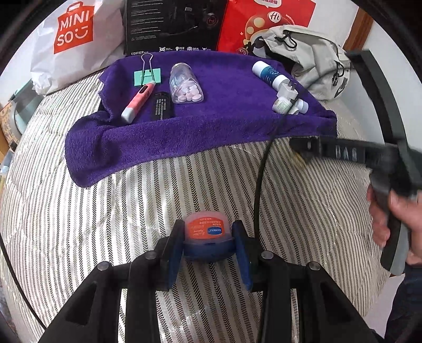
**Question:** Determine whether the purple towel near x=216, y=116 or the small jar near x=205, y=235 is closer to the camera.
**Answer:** small jar

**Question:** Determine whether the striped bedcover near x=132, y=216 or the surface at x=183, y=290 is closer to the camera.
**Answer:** surface at x=183, y=290

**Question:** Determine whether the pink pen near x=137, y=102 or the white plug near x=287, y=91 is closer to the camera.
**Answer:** pink pen

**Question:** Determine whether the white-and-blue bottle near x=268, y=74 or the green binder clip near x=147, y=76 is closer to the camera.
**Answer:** green binder clip

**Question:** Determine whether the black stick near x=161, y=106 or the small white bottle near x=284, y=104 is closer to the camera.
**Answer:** black stick

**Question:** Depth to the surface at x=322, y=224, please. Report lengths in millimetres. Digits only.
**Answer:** 145

